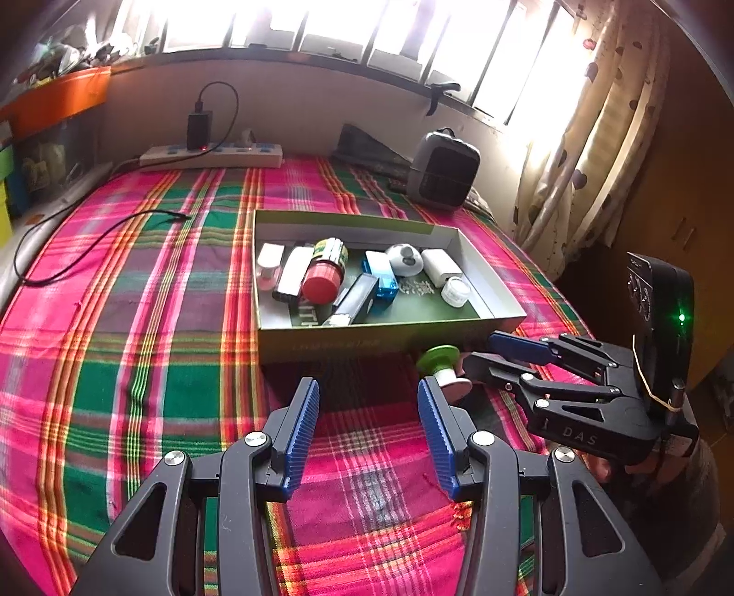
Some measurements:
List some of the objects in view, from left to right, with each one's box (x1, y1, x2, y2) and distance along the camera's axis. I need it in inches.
1. white power strip: [139, 143, 283, 171], 15.3 in
2. black power adapter: [187, 100, 212, 151], 12.7 in
3. green cardboard box: [251, 210, 526, 364], 9.7 in
4. bottle with red cap: [301, 237, 348, 305], 8.0 in
5. blue small box: [362, 251, 398, 304], 10.2 in
6. gray portable speaker: [407, 129, 480, 210], 16.3 in
7. white small box: [421, 249, 463, 289], 11.1 in
8. white round container: [441, 276, 471, 308], 10.5 in

